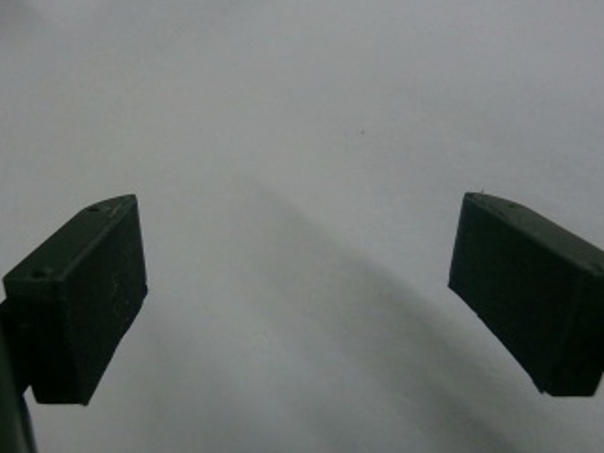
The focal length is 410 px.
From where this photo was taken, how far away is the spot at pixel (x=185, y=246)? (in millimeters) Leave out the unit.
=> 157
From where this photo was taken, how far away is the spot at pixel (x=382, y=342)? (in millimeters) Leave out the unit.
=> 130
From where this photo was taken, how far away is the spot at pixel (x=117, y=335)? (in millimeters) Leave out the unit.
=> 84
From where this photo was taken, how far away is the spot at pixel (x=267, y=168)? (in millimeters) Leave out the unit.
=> 167
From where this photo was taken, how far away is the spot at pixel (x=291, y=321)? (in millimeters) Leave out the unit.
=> 137
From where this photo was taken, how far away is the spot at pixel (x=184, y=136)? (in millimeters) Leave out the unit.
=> 183
